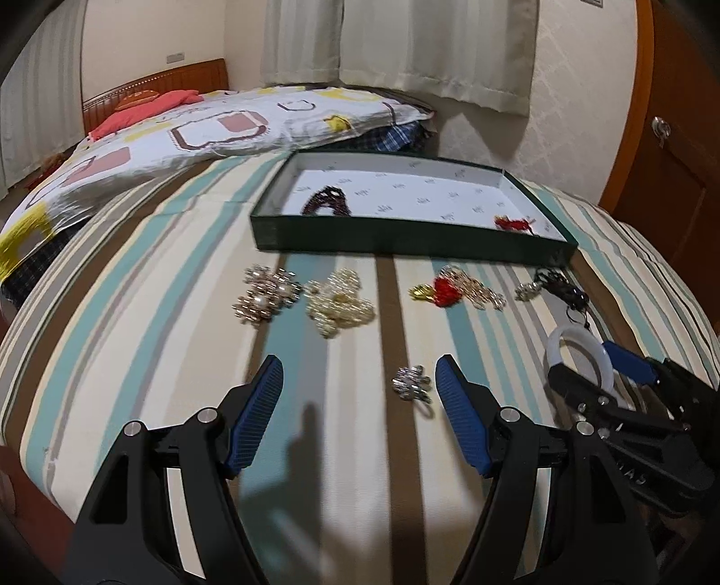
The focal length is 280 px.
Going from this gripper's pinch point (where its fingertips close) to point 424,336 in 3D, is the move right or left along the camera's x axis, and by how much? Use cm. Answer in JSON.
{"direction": "right", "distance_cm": 4.3}

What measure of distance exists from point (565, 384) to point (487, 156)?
1.011m

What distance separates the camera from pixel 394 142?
2.746ft

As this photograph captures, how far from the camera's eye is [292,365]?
15.9 cm

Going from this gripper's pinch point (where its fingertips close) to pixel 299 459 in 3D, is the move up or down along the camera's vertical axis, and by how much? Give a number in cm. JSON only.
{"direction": "down", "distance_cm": 5.0}

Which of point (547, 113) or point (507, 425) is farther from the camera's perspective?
point (547, 113)

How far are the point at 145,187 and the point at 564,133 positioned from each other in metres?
1.152

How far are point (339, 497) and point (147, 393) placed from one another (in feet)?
0.433

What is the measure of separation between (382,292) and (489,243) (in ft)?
0.370

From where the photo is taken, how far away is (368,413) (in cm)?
14.1

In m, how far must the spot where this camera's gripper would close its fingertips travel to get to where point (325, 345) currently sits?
0.046

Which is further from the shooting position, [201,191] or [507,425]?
[201,191]

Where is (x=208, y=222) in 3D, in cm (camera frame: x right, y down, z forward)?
(-16.9, -7.5, 26.9)

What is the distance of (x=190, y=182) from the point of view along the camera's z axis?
363 mm

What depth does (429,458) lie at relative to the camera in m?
0.123

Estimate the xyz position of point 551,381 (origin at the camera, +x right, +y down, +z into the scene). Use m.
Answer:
(0.119, 0.057, 0.137)

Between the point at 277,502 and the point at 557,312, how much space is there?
255 millimetres

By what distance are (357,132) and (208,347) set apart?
0.801 m

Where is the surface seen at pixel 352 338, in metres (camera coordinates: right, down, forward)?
(-0.006, 0.030, 0.177)

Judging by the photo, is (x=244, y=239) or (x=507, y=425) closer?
(x=507, y=425)

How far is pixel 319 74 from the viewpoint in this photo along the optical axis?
3.453ft

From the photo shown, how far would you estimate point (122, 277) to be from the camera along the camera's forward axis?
7.88 inches

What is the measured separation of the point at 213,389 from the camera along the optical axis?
141 millimetres

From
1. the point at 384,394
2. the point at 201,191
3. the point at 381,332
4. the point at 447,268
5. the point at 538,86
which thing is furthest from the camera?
the point at 538,86

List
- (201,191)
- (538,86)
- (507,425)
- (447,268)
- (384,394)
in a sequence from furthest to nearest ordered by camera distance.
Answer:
(538,86)
(201,191)
(447,268)
(384,394)
(507,425)

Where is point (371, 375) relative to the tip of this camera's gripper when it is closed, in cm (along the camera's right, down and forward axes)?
(0.6, 1.5, 2.7)

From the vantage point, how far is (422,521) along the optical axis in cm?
9.7
